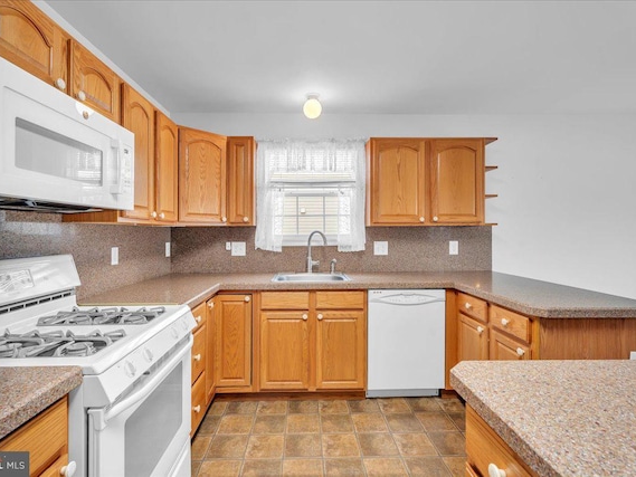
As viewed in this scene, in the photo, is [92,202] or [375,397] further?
[375,397]

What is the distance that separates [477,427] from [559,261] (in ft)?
10.0

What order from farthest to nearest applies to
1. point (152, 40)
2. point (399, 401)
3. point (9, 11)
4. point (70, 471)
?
1. point (399, 401)
2. point (152, 40)
3. point (9, 11)
4. point (70, 471)

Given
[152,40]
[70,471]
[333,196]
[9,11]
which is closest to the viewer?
[70,471]

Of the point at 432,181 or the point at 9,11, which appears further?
the point at 432,181

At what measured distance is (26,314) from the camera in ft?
4.37

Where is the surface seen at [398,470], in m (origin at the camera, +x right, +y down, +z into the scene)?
(0.42, 1.21, 1.79)

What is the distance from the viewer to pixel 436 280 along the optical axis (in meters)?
2.55

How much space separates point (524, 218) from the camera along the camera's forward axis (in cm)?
318

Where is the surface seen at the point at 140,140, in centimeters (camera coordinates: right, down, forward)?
(-98, -54, 185)

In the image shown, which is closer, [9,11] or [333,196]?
[9,11]

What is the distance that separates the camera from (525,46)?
205 centimetres

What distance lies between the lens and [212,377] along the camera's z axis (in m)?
2.35

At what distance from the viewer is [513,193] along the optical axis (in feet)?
10.4

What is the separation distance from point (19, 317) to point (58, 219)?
0.55 metres

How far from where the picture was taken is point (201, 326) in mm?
2082

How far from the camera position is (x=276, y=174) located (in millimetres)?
2970

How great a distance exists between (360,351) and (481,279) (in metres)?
1.06

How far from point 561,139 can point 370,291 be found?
93.0 inches

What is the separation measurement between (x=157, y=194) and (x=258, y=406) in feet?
5.33

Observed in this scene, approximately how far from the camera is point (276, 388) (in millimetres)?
2472

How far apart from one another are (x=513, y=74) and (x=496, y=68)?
173mm

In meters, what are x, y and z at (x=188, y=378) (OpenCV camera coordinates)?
(-0.63, 0.67, 1.63)
